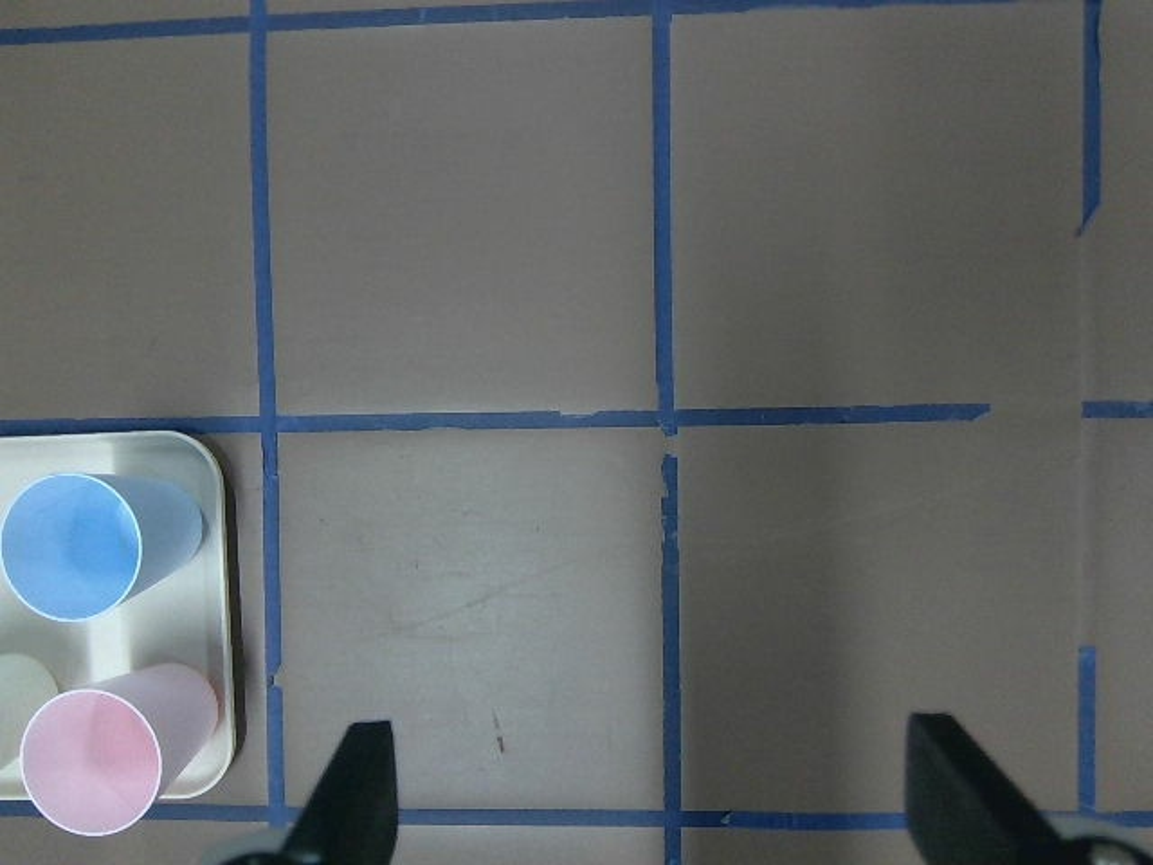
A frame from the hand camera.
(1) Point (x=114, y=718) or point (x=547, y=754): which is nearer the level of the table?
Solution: Point (x=547, y=754).
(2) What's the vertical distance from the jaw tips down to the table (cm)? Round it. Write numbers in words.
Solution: Thirty-three centimetres.
